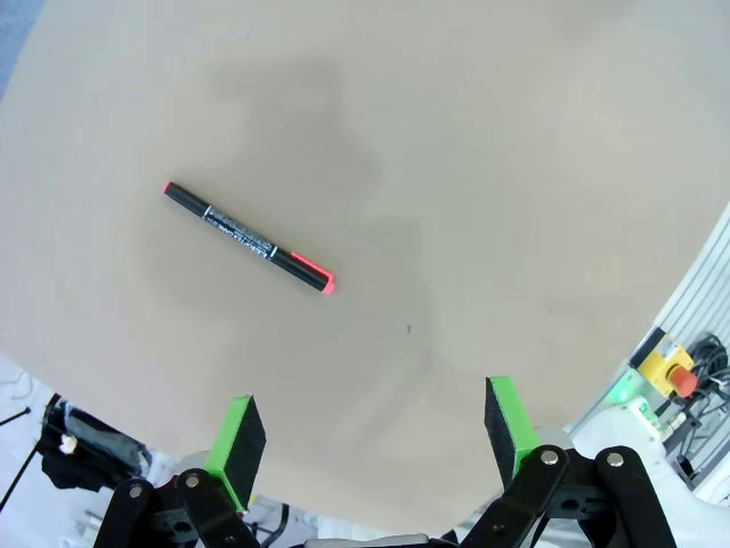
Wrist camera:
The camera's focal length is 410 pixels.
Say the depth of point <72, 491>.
162.0 centimeters
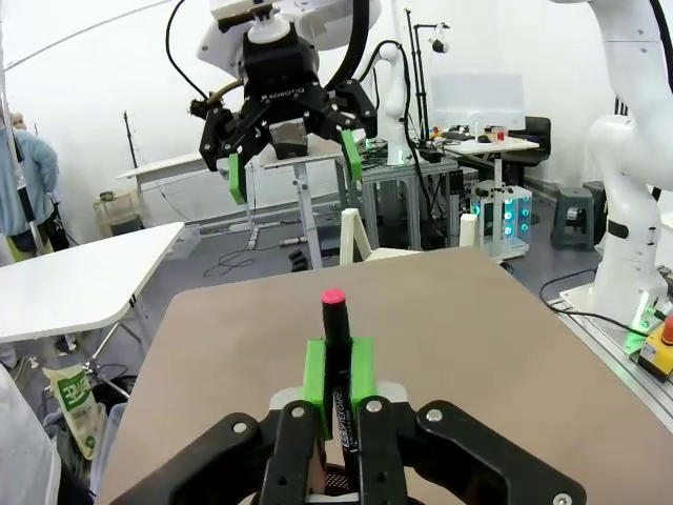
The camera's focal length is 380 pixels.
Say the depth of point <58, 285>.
81.3 centimeters
